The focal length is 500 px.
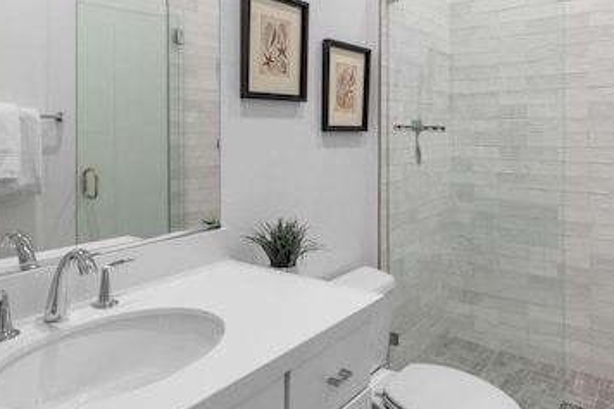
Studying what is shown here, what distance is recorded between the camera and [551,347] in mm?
1991

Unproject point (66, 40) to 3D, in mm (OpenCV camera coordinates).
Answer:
(-522, -361, 1082)

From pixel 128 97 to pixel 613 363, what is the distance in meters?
2.46

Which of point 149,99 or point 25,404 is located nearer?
point 25,404

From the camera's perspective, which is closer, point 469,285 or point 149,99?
point 149,99

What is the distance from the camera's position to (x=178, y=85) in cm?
133

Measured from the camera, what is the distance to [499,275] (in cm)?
209

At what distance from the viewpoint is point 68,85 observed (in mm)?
1102

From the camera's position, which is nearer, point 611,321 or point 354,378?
point 354,378

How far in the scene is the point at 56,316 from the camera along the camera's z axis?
3.45 ft

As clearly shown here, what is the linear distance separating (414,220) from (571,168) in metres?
0.90

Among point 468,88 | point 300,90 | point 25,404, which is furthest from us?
point 468,88

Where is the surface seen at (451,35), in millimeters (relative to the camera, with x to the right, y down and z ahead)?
(658, -771, 2152)

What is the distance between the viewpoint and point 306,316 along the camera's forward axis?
107cm

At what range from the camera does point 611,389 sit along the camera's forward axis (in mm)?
2354

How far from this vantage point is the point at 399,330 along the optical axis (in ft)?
7.31

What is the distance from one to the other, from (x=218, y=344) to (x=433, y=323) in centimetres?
155

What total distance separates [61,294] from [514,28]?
72.7 inches

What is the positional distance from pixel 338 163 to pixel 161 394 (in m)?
1.33

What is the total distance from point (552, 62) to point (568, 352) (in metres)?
1.49

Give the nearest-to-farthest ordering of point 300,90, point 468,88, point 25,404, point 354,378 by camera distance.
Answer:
point 25,404
point 354,378
point 300,90
point 468,88

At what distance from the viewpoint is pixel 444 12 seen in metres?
2.13

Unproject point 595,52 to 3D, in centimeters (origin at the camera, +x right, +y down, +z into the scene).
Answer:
(142, -75, 229)
